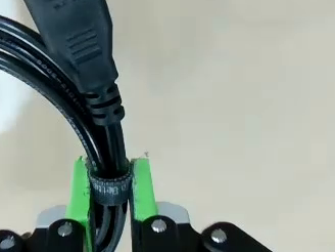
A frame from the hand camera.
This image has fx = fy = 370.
### Is the plug at (66, 1) set back farther from the camera than the surface at (298, 20)?
Options: Yes | No
No

### Quick one: depth of the surface at (48, 75)?
Options: 11.7 cm | 25.7 cm
11.7 cm

### Estimate the true distance between the plug at (66, 1) and the surface at (122, 0).
Options: 15.3 cm | 30.0 cm | 7.8 cm
30.0 cm

